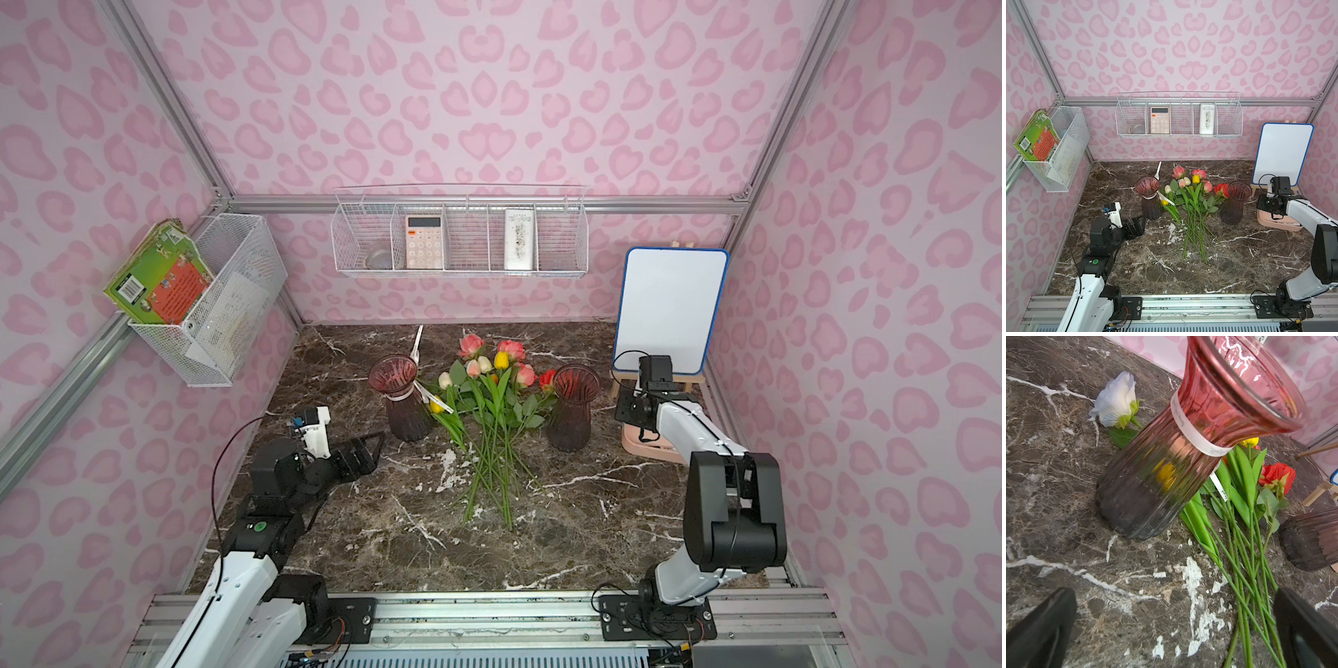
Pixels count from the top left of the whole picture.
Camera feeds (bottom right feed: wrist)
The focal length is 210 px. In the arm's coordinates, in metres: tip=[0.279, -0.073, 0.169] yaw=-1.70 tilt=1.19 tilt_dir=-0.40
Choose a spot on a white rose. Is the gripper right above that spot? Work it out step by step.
White rose: pixel (1115, 401)
Spot straight below the gripper: (1082, 624)
Gap right in the picture ≈ -0.030 m (as if seen from straight overhead; perspective puts the point's pixel right of the landing spot)
Gap up in the picture ≈ 0.229 m
Picture right, in the arm's axes = (cos(yaw), sin(yaw)) = (cos(-1.70), sin(-1.70)) = (-0.129, -0.992)
Picture up, in the arm's axes = (-sin(yaw), cos(yaw)) = (0.992, -0.129)
Move = gap right × picture right + gap up × picture up = -0.030 × (-0.129, -0.992) + 0.229 × (0.992, -0.129) = (0.231, 0.000) m
Target = tip + move = (0.279, -0.073) + (0.231, 0.000) = (0.510, -0.073) m
Length of the move = √(0.231² + 0.000²) = 0.231 m
Lined up (within 0.02 m)? 0.231 ≥ 0.02, so no
